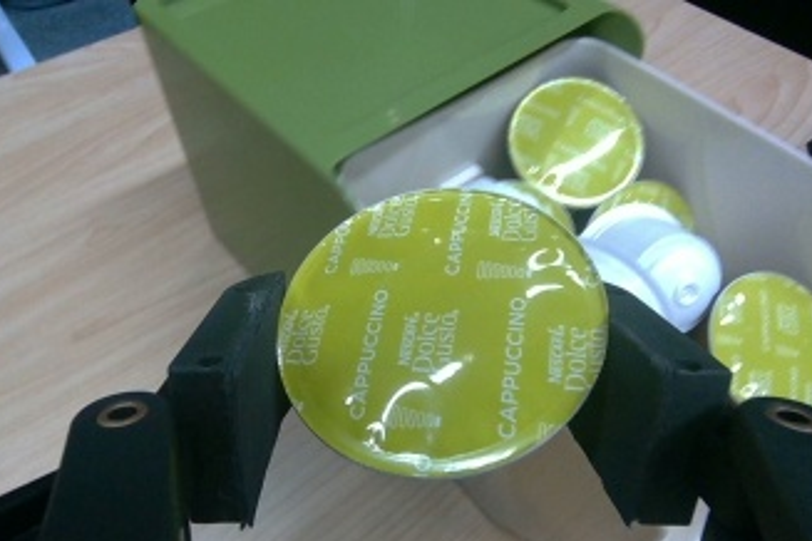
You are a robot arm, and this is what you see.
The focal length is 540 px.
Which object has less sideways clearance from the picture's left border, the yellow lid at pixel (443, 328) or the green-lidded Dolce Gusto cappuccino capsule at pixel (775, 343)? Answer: the yellow lid
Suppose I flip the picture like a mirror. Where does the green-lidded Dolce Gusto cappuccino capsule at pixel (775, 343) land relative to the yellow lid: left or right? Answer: left
